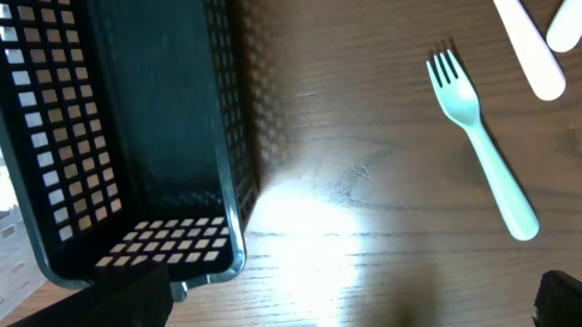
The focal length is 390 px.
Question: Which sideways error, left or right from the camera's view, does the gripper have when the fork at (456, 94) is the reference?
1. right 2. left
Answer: 2

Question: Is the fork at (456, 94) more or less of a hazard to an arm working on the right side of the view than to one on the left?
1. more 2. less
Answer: 1

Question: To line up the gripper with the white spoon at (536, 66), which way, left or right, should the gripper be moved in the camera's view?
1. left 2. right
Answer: 2

